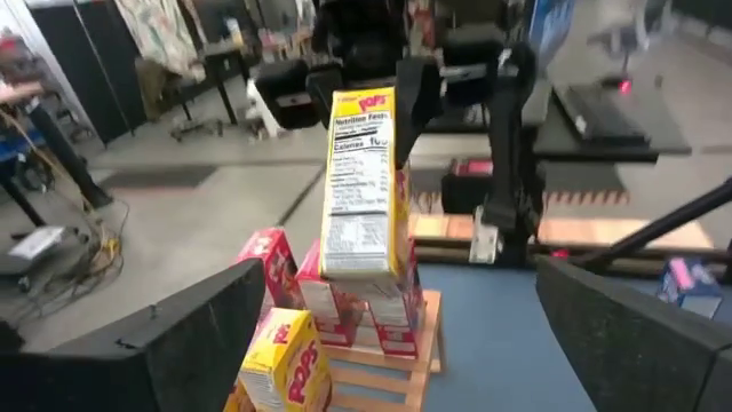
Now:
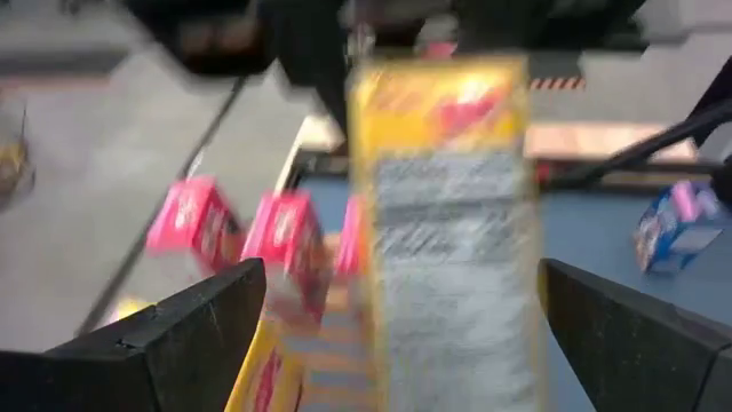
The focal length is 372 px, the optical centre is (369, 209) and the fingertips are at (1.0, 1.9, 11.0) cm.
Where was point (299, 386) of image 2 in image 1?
[329, 383]
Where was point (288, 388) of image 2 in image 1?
[319, 377]
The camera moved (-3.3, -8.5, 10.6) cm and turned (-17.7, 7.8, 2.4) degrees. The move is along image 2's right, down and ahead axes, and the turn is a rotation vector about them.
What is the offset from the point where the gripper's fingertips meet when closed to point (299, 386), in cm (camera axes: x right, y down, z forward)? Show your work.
In image 1: (329, 383)
Lens distortion: small
Corrected for the turn = (329, 383) rotated by (17.7, -7.8, -2.4) degrees = (287, 262)
Disparity in y = 262 - 386 = -124 px
Pixels from centre = 262 - 209 = 53 px
Depth = (focal length * move down - pixels from centre * move ahead) / disparity = (372 * (-8.5) - 53 * 10.6) / (-124) = (-3162 - 561.8) / (-124) = -3723.8 / (-124) = 30.0 cm
Right of the camera = (x - centre x) * depth / focal length = (299 - 369) * 30.0 / 372 = -5.6 cm
Down from the camera = (y - centre y) * depth / focal length = (386 - 209) * 30.0 / 372 = 14.3 cm
Offset = (right, down, depth) - fingertips = (-5.6, 14.3, 30.0) - (1.0, 1.9, 11.0) = (-6.6, 12.4, 19.0) cm
Between the fingers? no
